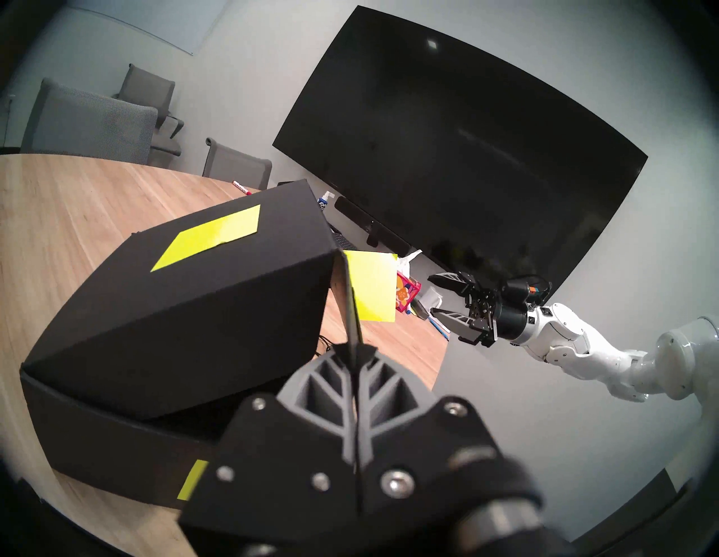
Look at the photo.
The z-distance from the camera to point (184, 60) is 190 cm.
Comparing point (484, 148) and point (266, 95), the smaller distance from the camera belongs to point (484, 148).
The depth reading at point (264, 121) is 173 cm.
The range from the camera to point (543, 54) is 104 cm.
